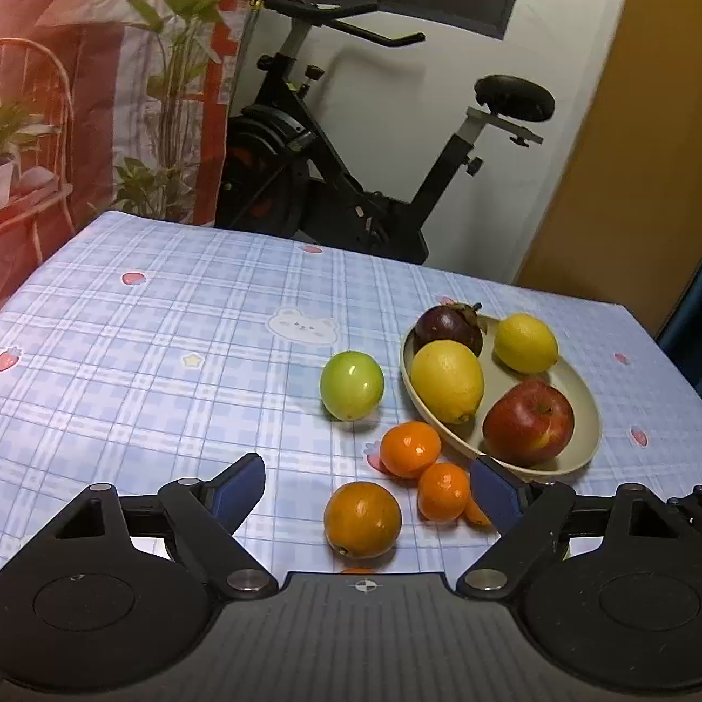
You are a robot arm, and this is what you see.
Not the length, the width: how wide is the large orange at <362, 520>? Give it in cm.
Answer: Just about 4.2 centimeters.
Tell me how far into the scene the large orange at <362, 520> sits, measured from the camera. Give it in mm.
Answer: Roughly 195 millimeters.
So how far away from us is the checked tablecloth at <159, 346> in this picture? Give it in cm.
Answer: It's roughly 29.8 centimeters from the lens.
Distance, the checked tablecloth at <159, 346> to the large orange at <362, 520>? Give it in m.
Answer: Around 0.218 meters.
